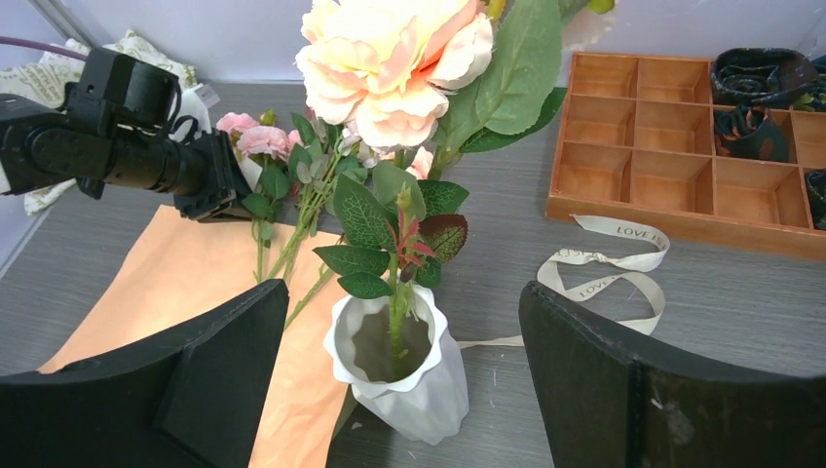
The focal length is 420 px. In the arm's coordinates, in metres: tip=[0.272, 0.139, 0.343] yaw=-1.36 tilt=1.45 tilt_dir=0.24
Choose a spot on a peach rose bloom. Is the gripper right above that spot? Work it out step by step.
Peach rose bloom: at (394, 51)
Spot straight below the gripper: (433, 372)
Gap right in the picture ≈ 0.009 m, after correcting for the viewing angle (in raw pixels, the point is left of the landing spot)
Gap up in the picture ≈ 0.054 m
Picture right, in the arm's axes = (cos(yaw), sin(yaw)) = (cos(-1.36), sin(-1.36)) = (0.209, -0.978)
Picture up, in the arm's axes = (-sin(yaw), cos(yaw)) = (0.978, 0.209)
Move = gap right · picture right + gap up · picture up = 0.009 · (0.209, -0.978) + 0.054 · (0.978, 0.209) = (0.055, 0.002) m
Goal = tip + move = (0.272, 0.139) + (0.055, 0.002) = (0.327, 0.141) m
Distance to move = √(0.055² + 0.002²) = 0.055 m
Lined up (within 0.02 m)? 0.055 ≥ 0.02, so no
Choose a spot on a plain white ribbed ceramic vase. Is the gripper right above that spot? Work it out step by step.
Plain white ribbed ceramic vase: at (420, 404)
Spot straight below the gripper: (433, 372)
Gap right in the picture ≈ -0.011 m
Gap up in the picture ≈ -0.012 m
Picture right, in the arm's axes = (cos(yaw), sin(yaw)) = (cos(-1.36), sin(-1.36)) = (0.209, -0.978)
Picture up, in the arm's axes = (-sin(yaw), cos(yaw)) = (0.978, 0.209)
Move = gap right · picture right + gap up · picture up = -0.011 · (0.209, -0.978) + (-0.012) · (0.978, 0.209) = (-0.014, 0.008) m
Goal = tip + move = (0.272, 0.139) + (-0.014, 0.008) = (0.258, 0.147) m
Distance to move = √((-0.014)² + 0.008²) = 0.016 m
Lined up (within 0.02 m)? 0.016 < 0.02, so yes
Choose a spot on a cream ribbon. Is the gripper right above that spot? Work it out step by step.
Cream ribbon: at (618, 228)
Spot straight below the gripper: (433, 372)
Gap right in the picture ≈ 0.202 m
Gap up in the picture ≈ 0.212 m
Picture right, in the arm's axes = (cos(yaw), sin(yaw)) = (cos(-1.36), sin(-1.36)) = (0.209, -0.978)
Picture up, in the arm's axes = (-sin(yaw), cos(yaw)) = (0.978, 0.209)
Move = gap right · picture right + gap up · picture up = 0.202 · (0.209, -0.978) + 0.212 · (0.978, 0.209) = (0.250, -0.153) m
Goal = tip + move = (0.272, 0.139) + (0.250, -0.153) = (0.522, -0.014) m
Distance to move = √(0.250² + (-0.153)²) = 0.293 m
Lined up (within 0.02 m)? 0.293 ≥ 0.02, so no
